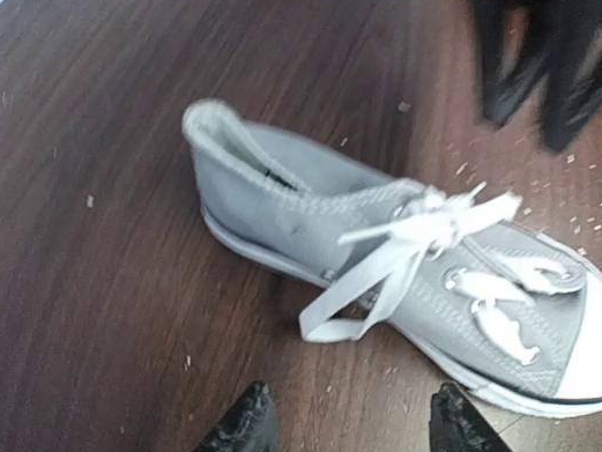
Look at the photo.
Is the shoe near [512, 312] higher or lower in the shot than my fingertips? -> higher
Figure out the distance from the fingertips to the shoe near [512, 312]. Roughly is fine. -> approx. 8 cm
